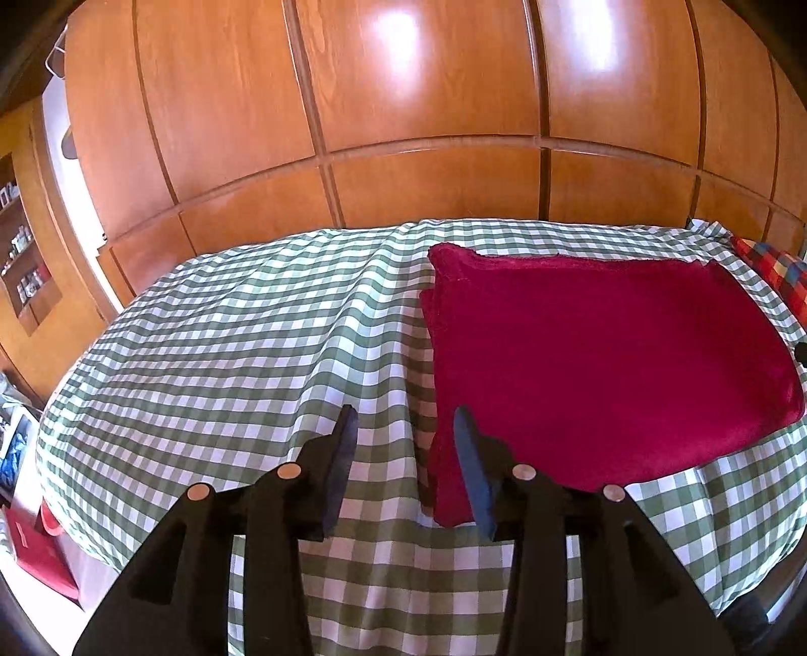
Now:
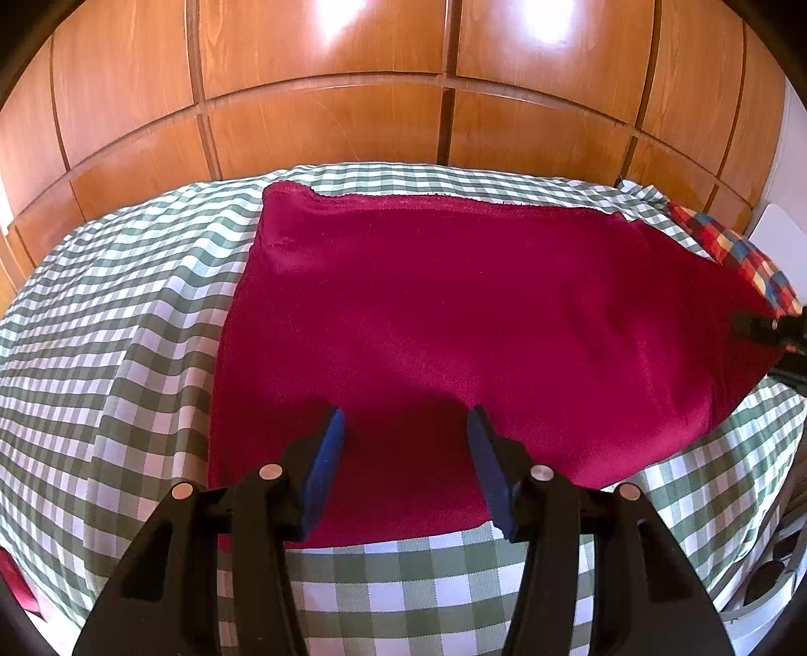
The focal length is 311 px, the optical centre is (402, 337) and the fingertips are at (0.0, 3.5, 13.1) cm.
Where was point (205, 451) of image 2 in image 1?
[420, 458]
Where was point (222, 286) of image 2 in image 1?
[397, 326]
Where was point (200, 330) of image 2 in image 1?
[396, 359]
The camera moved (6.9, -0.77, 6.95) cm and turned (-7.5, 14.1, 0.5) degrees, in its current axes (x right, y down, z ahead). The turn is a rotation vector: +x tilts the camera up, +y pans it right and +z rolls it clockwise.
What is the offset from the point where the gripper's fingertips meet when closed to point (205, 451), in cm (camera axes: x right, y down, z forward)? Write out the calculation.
Match in image 1: (420, 458)
Lens distortion: too large to triangulate
Depth ≈ 13.8 cm
Right of the camera ≈ -10.9 cm
Down from the camera ≈ 6.3 cm
Offset = (right, down, depth) − fingertips = (-10.9, 6.3, 13.8) − (0.0, 3.5, 13.1) = (-10.9, 2.8, 0.7) cm
Between the fingers? no
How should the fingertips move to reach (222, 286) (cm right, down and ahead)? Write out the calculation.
Match in image 1: (397, 326)
Lens distortion: too large to triangulate
Depth ≈ 22.2 cm
Right of the camera ≈ -14.7 cm
Down from the camera ≈ -4.1 cm
Offset = (right, down, depth) − fingertips = (-14.7, -4.1, 22.2) − (0.0, 3.5, 13.1) = (-14.7, -7.6, 9.1) cm
Between the fingers? no
